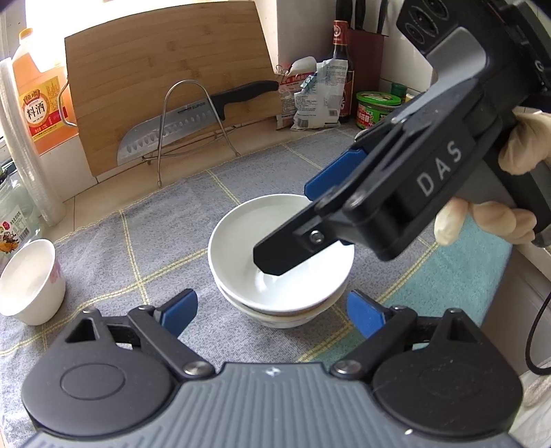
From the lens, the grey checked mat located at (x=165, y=241) is about 291 mm away.
Pixel (x=127, y=174) lies at roughly 415 mm from the camera.
The depth at the green tub located at (x=377, y=108) is 461 mm.
The z-distance from the camera to pixel (x=469, y=239) is 275 mm.
Looking through the camera, pixel (x=467, y=298) is about 215 mm away.
